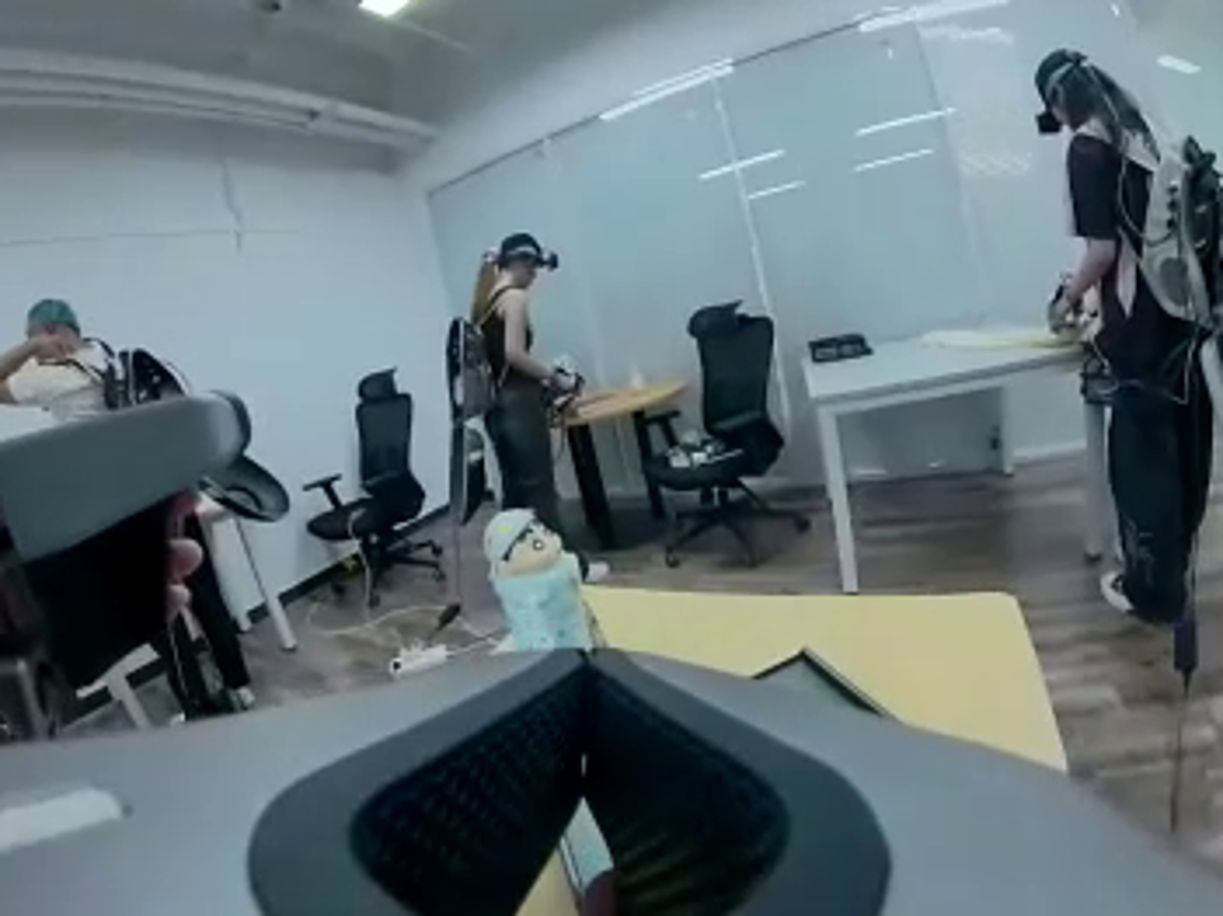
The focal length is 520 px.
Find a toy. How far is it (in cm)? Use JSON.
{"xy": [531, 569], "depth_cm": 43.6}
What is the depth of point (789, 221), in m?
2.438
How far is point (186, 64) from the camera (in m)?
2.114
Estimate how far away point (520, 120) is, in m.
2.997
